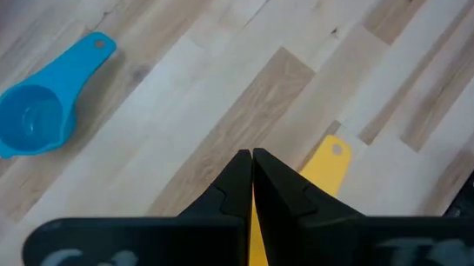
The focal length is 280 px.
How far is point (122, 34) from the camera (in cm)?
29.4
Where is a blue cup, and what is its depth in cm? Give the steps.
Location: (34, 110)
Edge pixels: (38, 72), (75, 125)
Apparent size = √((75 − 38)² + (125 − 72)²) = 65 px
Real size ≈ 5.7 cm
Distance from the camera = focal length × real size ÷ apparent size = 280 × 5.7 ÷ 65 = 24.6 cm
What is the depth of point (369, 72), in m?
0.29
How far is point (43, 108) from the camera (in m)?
0.27
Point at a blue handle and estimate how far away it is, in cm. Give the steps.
Location: (64, 75)
Edge pixels: (52, 87), (113, 41)
Apparent size = √((113 − 52)² + (87 − 41)²) = 76 px
Real size ≈ 7.0 cm
Distance from the camera = focal length × real size ÷ apparent size = 280 × 7.0 ÷ 76 = 25.8 cm
